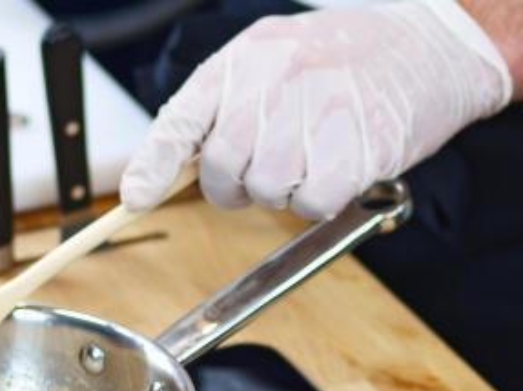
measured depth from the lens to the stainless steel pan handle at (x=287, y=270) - 1.1 m
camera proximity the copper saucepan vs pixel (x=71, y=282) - the copper saucepan
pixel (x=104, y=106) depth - 1.5 m
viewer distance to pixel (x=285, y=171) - 1.2 m
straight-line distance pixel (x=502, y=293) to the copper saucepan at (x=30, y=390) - 0.3 m
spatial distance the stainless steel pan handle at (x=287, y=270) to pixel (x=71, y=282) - 0.2 m
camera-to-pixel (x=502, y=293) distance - 1.4 m
